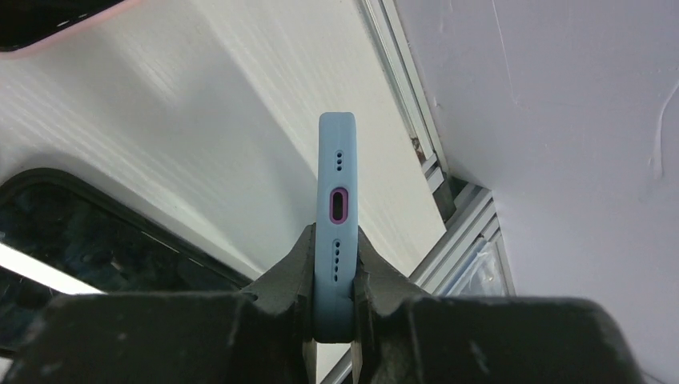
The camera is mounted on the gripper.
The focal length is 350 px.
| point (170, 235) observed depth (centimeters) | 17 |
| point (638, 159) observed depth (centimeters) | 23 |
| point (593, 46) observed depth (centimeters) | 19 |
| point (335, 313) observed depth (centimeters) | 9 |
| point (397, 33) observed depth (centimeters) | 28 |
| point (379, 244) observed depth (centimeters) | 29 |
